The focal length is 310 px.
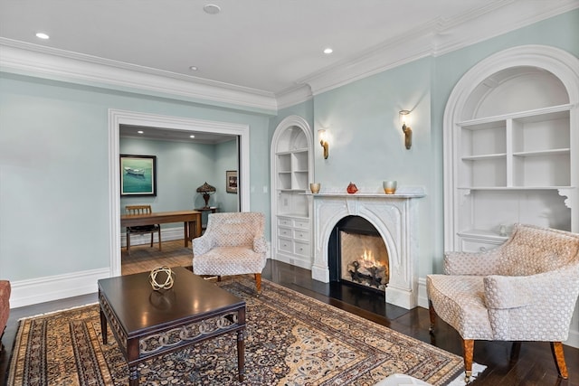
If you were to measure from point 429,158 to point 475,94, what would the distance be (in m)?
0.73

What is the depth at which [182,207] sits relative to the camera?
7.77 metres

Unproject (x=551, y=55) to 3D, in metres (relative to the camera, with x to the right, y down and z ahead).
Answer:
(2.08, -1.09, 2.44)

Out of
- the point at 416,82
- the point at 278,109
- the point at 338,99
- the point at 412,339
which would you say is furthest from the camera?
the point at 278,109

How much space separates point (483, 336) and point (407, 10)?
2634 mm

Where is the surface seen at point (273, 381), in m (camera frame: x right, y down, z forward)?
(-0.10, 1.22, 1.98)

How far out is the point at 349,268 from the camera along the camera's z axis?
4.05 metres

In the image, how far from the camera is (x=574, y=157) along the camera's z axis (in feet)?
7.67

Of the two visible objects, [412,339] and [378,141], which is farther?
[378,141]

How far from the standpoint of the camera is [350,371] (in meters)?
2.06

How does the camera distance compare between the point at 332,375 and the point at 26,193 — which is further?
the point at 26,193

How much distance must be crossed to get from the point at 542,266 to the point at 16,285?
504 centimetres

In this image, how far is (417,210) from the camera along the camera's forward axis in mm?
3229

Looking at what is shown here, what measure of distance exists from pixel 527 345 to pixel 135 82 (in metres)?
4.94

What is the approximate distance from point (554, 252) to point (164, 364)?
2870mm

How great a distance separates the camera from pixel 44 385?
1972 millimetres

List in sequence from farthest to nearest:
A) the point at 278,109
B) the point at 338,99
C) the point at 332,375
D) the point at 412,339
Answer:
the point at 278,109, the point at 338,99, the point at 412,339, the point at 332,375

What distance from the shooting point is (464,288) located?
7.61 feet

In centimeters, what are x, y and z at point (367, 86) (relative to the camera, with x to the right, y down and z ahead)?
(94, -129, 371)

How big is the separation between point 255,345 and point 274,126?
12.6 ft

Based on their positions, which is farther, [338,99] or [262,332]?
[338,99]

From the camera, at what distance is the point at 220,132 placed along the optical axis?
502 cm

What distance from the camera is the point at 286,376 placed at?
2035mm
